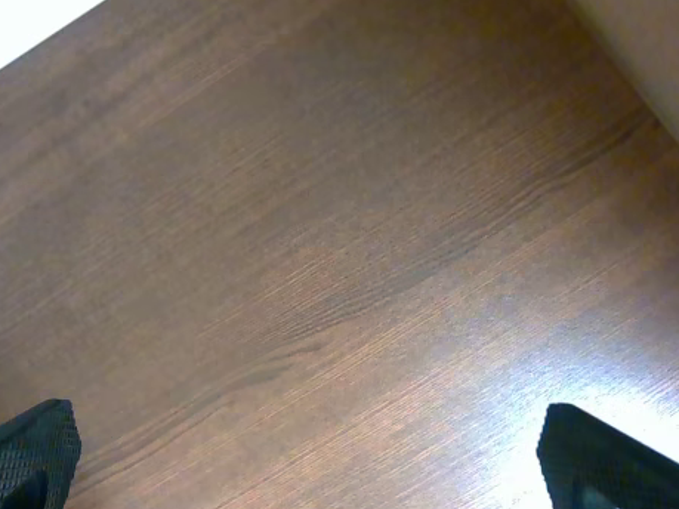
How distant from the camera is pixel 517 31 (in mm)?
477

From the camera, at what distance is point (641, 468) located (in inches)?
2.79

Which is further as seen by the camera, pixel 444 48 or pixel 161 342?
pixel 444 48

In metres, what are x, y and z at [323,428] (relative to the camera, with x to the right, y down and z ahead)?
(-0.015, 0.157, 0.434)

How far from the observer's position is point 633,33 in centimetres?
44.1

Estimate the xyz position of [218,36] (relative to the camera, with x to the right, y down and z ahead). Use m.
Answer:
(-0.124, -0.223, 0.481)

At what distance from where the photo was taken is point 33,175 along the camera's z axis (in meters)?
0.467

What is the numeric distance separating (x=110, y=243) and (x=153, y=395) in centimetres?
15.3

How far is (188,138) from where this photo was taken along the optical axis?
0.469m

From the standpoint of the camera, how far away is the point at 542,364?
43.9 cm

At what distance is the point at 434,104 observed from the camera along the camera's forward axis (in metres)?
0.469

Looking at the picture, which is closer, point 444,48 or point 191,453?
point 191,453

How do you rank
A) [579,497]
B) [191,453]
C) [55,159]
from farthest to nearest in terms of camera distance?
[55,159], [191,453], [579,497]

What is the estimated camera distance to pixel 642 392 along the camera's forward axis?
0.436 m

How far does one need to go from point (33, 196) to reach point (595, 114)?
1.824ft

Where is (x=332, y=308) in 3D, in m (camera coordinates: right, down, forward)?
(-0.008, 0.050, 0.447)

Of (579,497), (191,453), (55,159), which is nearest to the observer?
(579,497)

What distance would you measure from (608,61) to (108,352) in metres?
0.553

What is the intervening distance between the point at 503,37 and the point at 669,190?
209 millimetres

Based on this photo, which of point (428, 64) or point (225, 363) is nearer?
point (225, 363)

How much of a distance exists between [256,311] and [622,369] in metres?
0.330

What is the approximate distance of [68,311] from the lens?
450 millimetres

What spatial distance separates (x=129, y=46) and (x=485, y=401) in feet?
1.619
